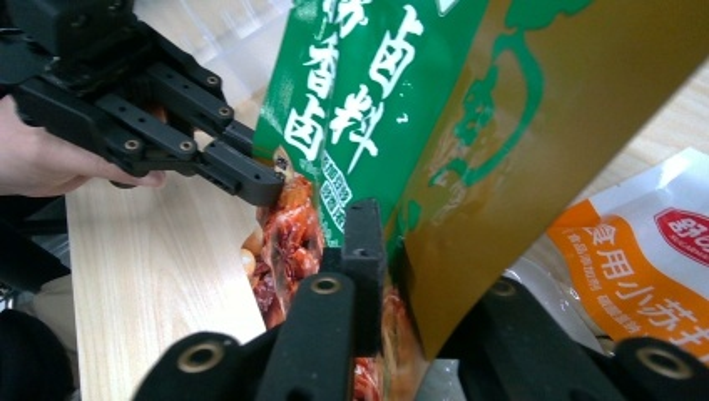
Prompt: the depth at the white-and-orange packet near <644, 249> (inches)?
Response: about 6.3 inches

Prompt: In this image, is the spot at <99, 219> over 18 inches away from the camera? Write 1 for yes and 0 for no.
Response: 0

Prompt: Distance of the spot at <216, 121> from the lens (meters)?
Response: about 0.196 meters

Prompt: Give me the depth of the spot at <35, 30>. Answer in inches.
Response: about 6.0 inches

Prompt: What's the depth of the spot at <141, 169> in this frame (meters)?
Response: about 0.172 meters

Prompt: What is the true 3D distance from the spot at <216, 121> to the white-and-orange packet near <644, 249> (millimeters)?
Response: about 216 millimeters

